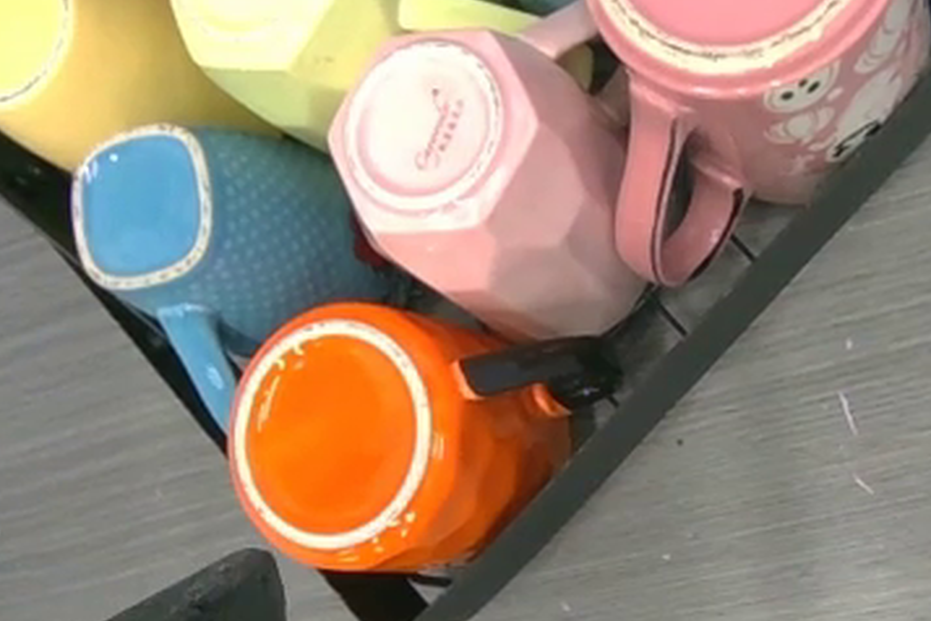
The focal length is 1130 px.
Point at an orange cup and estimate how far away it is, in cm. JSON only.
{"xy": [397, 413], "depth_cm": 33.7}
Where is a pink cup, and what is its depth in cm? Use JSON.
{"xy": [473, 139], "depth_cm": 30.4}
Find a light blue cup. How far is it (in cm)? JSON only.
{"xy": [212, 215], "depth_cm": 33.9}
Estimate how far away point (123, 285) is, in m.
0.35
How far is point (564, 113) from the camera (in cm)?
31.8
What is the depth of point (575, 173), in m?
0.32
